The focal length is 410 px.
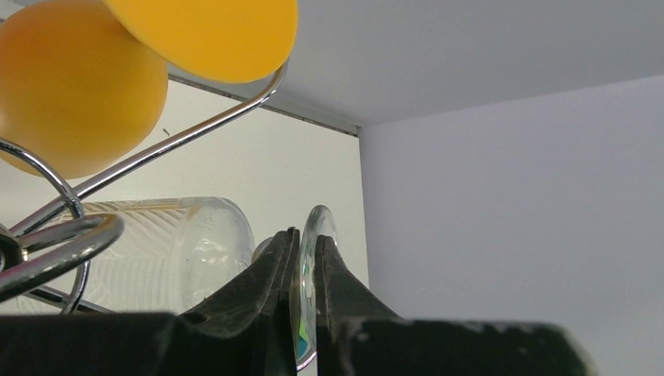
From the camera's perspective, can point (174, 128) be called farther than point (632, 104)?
No

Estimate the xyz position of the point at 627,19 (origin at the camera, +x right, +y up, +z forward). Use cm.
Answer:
(38.7, 22.1, 54.5)

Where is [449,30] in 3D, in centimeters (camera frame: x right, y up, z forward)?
(15.5, 20.9, 55.0)

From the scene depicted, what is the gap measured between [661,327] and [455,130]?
54.2cm

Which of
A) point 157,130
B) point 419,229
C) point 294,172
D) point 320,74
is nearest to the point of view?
point 157,130

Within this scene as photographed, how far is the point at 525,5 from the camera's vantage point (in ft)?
1.623

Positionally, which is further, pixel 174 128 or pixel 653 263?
pixel 653 263

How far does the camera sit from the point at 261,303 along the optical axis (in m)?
0.081

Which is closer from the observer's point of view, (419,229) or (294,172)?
(294,172)

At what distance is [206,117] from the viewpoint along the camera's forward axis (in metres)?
0.587

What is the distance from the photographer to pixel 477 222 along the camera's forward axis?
924 millimetres

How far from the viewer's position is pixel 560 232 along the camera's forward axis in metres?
0.843

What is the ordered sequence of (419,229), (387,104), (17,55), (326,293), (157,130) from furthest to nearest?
(419,229) → (387,104) → (157,130) → (17,55) → (326,293)

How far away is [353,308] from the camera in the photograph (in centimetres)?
8.0

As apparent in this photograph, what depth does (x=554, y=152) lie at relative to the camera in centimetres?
85.5

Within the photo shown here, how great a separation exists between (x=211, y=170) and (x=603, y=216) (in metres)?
0.745

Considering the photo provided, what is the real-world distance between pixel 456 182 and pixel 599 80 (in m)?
0.336

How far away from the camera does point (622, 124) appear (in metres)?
0.800

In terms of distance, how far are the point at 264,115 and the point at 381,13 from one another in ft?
0.945

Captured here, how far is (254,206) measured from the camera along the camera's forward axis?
2.159 ft

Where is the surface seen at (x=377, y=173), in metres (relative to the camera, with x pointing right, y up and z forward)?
(0.114, 0.037, 1.049)

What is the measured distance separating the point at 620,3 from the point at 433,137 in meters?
0.504

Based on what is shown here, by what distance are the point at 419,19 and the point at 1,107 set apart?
0.472m
